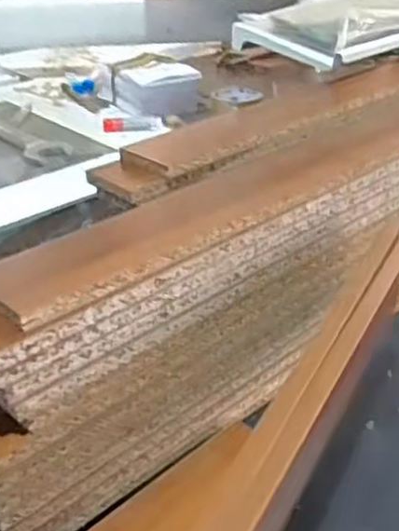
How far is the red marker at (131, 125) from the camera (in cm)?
106.8
